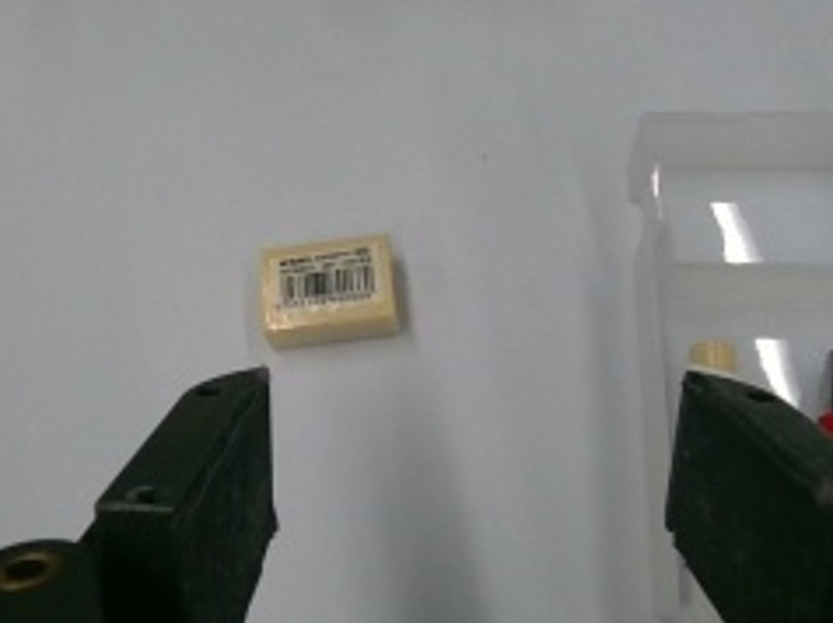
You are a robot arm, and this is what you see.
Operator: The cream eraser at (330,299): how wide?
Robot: approx. 3.1 centimeters
